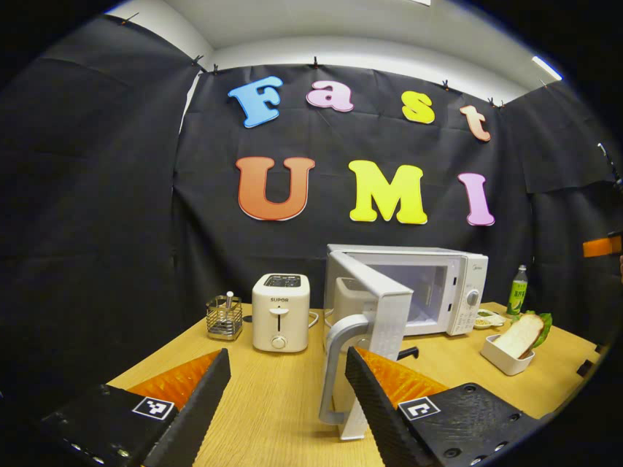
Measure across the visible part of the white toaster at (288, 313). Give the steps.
Actual size ≈ 12.0 cm
Opposite edges: (252, 313), (308, 313)
Apparent size = 308 - 252 = 56 px
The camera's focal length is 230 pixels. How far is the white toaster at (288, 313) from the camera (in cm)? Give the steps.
Distance = focal length · actual size / apparent size = 230 · 12.0 / 56 = 49.3 cm
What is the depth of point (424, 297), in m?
0.601
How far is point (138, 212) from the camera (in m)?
0.725
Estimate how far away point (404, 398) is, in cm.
7.5
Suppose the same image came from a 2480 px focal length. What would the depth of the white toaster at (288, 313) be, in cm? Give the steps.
Distance = focal length · actual size / apparent size = 2480 · 12.0 / 56 = 531.4 cm
